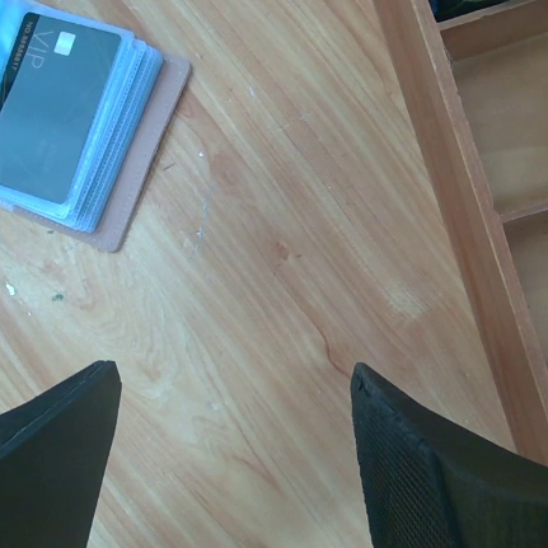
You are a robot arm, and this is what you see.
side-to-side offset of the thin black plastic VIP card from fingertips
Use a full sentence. The TCP must translate sideways to align with the thin black plastic VIP card, by 86mm left.
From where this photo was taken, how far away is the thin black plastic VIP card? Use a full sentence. The thin black plastic VIP card sits 261mm from the camera.
